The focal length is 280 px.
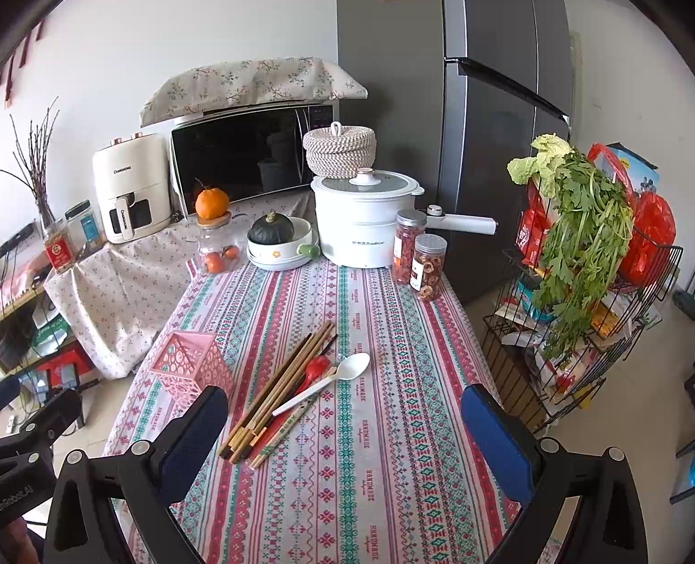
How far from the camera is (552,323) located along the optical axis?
0.41 metres

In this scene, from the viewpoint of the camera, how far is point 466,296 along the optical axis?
3.071 ft

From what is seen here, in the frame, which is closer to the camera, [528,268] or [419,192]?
[528,268]

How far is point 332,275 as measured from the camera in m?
0.60

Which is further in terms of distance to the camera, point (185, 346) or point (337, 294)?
point (337, 294)

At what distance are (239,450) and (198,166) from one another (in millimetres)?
636

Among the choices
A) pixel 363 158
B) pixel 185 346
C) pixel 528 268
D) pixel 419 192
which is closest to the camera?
pixel 185 346

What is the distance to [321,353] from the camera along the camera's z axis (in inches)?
16.57

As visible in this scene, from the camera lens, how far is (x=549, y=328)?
41.7 cm

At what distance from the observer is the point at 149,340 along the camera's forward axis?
25.43 inches

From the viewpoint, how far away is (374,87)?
749 mm

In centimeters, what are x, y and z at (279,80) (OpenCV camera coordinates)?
(-17.0, -51.9, 56.3)

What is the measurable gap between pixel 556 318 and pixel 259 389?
519 mm

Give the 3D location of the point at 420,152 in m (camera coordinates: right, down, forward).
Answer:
(0.202, -0.367, 0.707)

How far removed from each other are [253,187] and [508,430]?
0.78 m

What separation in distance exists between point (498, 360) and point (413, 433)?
1.246ft

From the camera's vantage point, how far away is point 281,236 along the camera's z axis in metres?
0.59

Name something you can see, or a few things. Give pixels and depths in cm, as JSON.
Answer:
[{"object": "white pot", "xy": [362, 220], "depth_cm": 53.2}, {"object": "counter", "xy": [389, 487], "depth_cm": 24.4}, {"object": "white spoon", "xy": [330, 381], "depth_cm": 36.6}]
